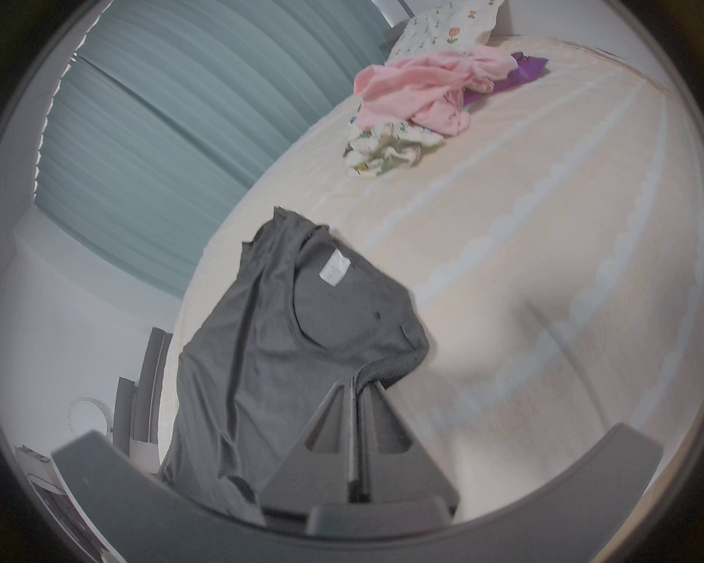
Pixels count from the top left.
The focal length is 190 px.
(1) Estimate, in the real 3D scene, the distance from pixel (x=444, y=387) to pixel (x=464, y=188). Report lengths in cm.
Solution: 16.3 centimeters
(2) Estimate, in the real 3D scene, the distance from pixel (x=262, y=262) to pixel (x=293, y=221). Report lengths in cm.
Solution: 8.6 centimeters
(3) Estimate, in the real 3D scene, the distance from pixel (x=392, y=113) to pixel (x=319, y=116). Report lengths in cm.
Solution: 133.3 centimeters
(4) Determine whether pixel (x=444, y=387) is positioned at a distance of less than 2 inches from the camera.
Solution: No
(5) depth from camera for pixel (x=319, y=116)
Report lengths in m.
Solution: 1.078 meters
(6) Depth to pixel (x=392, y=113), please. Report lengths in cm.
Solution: 19.8 centimeters
